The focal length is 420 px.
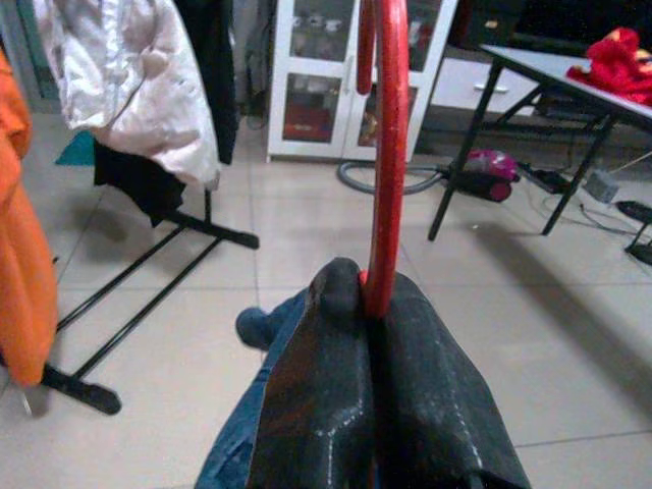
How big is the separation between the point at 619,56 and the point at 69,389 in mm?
1385

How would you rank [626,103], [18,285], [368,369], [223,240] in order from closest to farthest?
[368,369]
[18,285]
[626,103]
[223,240]

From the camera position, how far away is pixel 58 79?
2.623ft

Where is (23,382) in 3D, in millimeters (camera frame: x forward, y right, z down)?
(731, -536, 244)

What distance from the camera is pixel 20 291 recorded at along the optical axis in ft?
2.21

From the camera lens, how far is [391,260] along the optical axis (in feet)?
0.22

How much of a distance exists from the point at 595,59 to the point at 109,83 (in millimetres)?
1043

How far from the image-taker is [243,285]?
119.4 cm

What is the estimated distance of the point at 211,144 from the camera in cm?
87.1

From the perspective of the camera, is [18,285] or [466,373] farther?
[18,285]

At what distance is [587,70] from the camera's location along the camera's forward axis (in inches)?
40.61

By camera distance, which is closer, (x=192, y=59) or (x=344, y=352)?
(x=344, y=352)

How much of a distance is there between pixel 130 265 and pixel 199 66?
0.62 metres

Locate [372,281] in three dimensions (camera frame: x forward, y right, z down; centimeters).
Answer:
(6.9, 0.7, 0.6)

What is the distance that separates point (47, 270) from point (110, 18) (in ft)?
1.52

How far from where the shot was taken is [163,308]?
3.564 ft

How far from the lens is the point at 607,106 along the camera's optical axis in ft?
2.88
